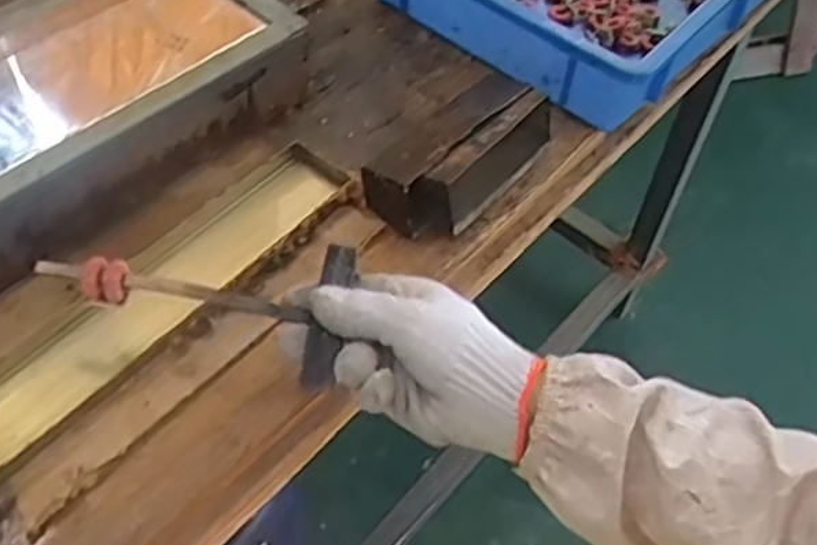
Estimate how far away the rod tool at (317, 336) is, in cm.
47.4
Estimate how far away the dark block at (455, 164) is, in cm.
60.4
